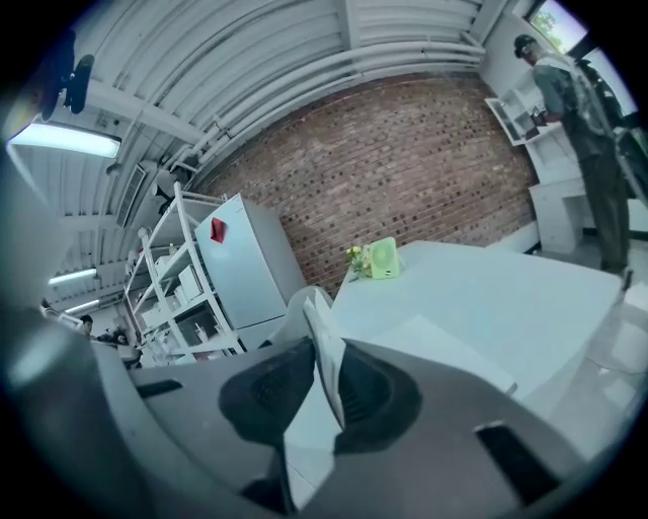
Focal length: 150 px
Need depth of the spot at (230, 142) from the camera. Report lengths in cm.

128.6

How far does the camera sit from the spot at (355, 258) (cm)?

77.0

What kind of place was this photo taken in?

It is an indoor room with a brick wall and a white ceiling with exposed pipes.

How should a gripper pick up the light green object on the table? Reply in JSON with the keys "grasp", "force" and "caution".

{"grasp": "close the fingers on two opposite sides of its body", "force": "gentle", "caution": "avoid crushing the flowers beside it"}

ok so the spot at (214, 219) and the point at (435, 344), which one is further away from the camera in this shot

spot at (214, 219)

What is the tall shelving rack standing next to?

A white fridge-like cabinet

